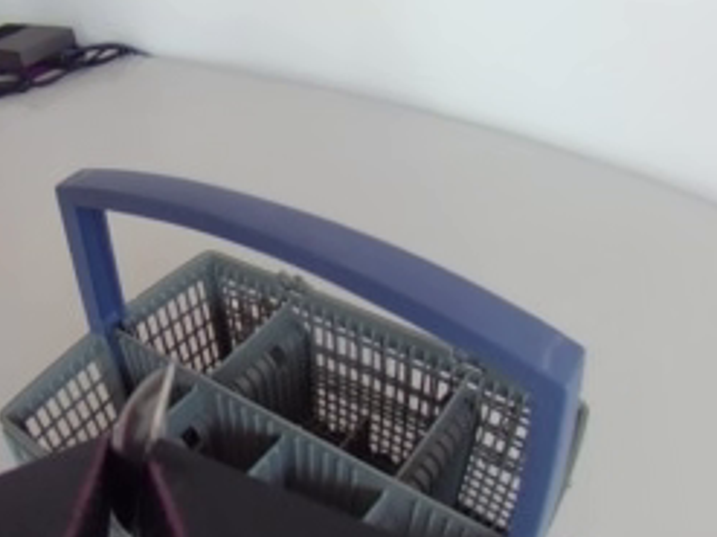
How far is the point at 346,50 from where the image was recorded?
78.5 cm

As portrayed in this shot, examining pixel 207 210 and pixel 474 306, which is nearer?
pixel 474 306

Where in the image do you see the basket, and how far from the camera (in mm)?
(320, 413), 358 mm

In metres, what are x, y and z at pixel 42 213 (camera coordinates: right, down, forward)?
(-0.320, -0.058, 0.617)

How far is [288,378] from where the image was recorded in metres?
0.34

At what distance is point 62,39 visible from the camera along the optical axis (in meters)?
0.99

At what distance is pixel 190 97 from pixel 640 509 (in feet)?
2.35

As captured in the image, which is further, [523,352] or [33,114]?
[33,114]

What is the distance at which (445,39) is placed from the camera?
0.70 metres

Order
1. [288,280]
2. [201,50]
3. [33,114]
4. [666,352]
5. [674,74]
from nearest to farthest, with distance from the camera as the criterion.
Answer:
[288,280] < [666,352] < [674,74] < [33,114] < [201,50]

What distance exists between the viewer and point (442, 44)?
707mm

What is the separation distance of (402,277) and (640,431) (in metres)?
0.29

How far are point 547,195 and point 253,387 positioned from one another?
39.6 centimetres

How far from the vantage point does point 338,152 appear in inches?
27.07

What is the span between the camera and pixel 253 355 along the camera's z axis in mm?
319

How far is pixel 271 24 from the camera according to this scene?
825 mm

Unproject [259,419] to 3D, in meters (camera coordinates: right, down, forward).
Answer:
(-0.039, 0.062, 0.267)

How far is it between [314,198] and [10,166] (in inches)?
15.43
